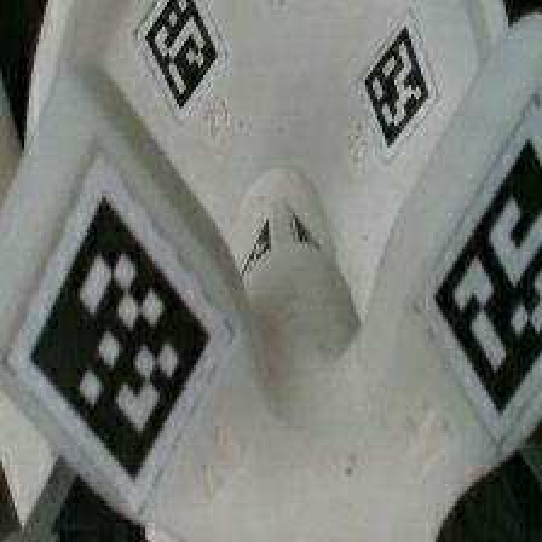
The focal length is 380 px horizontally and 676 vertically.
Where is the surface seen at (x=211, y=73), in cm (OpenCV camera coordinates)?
(-2.5, -4.4, 15.4)

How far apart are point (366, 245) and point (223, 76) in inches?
3.00

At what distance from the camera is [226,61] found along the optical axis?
0.154 m

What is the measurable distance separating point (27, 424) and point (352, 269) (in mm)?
140

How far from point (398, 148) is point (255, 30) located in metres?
0.068

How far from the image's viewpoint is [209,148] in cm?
16.1

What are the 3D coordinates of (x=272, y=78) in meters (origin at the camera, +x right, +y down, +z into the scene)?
(-0.001, -0.043, 0.157)

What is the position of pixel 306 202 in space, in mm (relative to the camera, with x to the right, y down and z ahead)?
(13, -16, 163)

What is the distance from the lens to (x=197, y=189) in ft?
0.538

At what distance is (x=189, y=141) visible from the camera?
0.159 metres

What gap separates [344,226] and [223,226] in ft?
0.179

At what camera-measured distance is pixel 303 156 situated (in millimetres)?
165

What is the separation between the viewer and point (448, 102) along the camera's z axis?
0.542 feet

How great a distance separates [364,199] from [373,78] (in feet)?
0.097

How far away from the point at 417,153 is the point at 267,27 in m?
0.072

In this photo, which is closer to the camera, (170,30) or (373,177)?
(170,30)

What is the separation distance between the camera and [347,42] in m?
0.156

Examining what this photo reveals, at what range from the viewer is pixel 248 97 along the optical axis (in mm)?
158

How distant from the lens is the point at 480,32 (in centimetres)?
15.5
